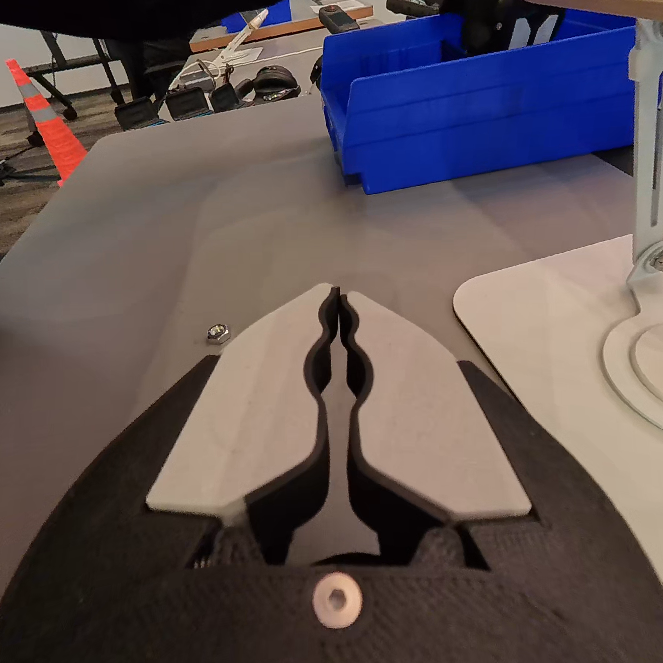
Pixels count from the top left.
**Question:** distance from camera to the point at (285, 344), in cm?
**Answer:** The camera is 10.1 centimeters from the point at (285, 344).

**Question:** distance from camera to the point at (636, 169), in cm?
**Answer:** The camera is 18.9 centimeters from the point at (636, 169).

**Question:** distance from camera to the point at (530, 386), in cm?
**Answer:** The camera is 20.5 centimeters from the point at (530, 386).

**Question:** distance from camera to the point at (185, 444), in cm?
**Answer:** The camera is 7.6 centimeters from the point at (185, 444).

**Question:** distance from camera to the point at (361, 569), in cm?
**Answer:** The camera is 5.5 centimeters from the point at (361, 569).

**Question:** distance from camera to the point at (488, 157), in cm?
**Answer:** The camera is 36.4 centimeters from the point at (488, 157).

